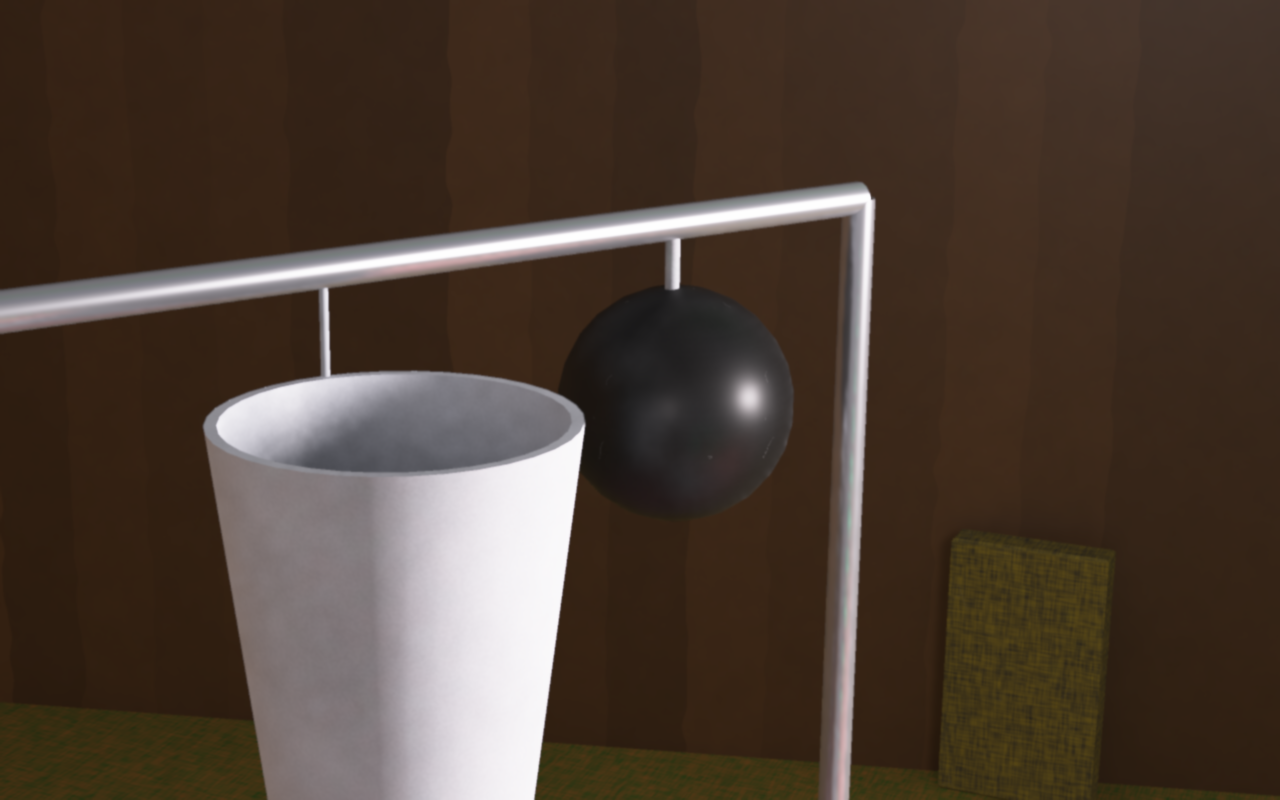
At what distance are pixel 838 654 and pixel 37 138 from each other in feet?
9.033

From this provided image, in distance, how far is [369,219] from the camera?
3.163m

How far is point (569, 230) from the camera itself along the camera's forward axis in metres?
0.565

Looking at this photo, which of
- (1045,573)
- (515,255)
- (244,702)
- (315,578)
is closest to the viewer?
(315,578)

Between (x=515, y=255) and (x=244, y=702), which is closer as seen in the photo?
(x=515, y=255)

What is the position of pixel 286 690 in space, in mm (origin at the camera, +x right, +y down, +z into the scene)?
(-80, 66, 483)

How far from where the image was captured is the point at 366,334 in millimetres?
3211

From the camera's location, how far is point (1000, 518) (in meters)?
3.147

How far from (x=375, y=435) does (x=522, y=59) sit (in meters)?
2.581

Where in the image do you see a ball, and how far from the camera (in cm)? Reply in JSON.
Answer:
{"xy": [678, 402], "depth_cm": 57.2}

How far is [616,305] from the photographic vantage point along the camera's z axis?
0.595 metres

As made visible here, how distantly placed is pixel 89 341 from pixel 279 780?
288.7 centimetres

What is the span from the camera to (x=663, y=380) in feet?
1.880

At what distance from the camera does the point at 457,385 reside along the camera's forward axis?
0.535 m

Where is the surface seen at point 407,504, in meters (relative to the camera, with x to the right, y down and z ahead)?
(-0.050, 0.022, 0.458)

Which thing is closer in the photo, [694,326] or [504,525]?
[504,525]

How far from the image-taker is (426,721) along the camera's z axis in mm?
479

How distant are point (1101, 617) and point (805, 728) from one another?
50.5cm
